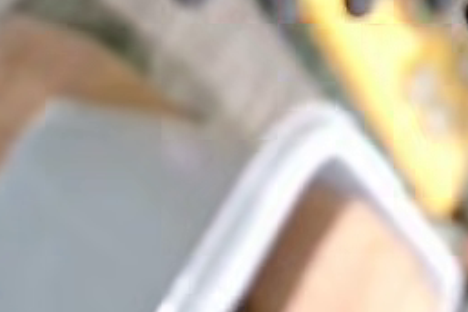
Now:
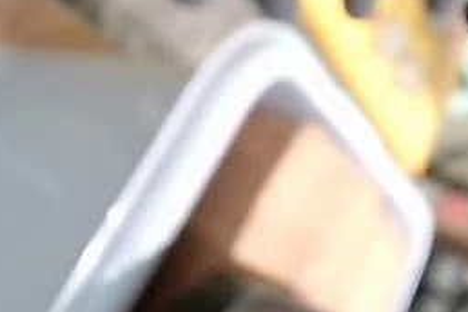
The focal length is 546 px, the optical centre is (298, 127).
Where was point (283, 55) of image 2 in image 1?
[334, 133]
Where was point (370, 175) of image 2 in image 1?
[408, 239]
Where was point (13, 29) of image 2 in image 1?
[75, 84]
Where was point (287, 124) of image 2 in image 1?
[336, 199]
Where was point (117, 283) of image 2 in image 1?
out of view
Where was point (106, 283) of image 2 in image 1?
out of view
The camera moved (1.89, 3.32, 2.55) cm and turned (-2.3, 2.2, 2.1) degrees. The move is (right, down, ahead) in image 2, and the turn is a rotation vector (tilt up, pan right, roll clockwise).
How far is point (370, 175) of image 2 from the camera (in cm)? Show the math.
Match in image 1: (408, 239)
Lens distortion: small
Without the rotation = (408, 239) rotated by (2.3, -2.2, -2.1) degrees = (389, 212)
Shift in y = 212 - 175 = 37 px
Pixels from centre = 212 - 127 = 85 px
Depth = (focal length · move down - pixels from centre · move ahead) / shift = (546 · 3.32 - 85 · 2.55) / 37 = (1812.72 - 216.75) / 37 = 1595.97 / 37 = 43.1 cm
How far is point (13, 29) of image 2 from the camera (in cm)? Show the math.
Match in image 1: (75, 84)
Lens distortion: small
Without the rotation = (75, 84) rotated by (2.3, -2.2, -2.1) degrees = (47, 70)
Shift in y = 70 - 29 = 41 px
Pixels from centre = 70 - 127 = -57 px
Depth = (focal length · move down - pixels from centre · move ahead) / shift = (546 · 3.32 - (-57) · 2.55) / 41 = (1812.72 - (-145.35)) / 41 = 1958.07 / 41 = 47.8 cm
